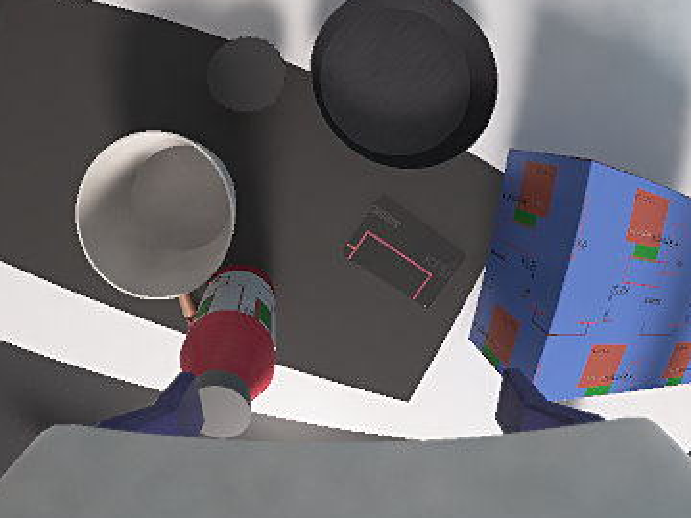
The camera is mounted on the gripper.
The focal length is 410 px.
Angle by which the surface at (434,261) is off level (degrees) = 0
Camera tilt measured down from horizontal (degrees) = 71
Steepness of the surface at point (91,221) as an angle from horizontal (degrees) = 86
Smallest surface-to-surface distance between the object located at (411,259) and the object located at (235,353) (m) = 0.057
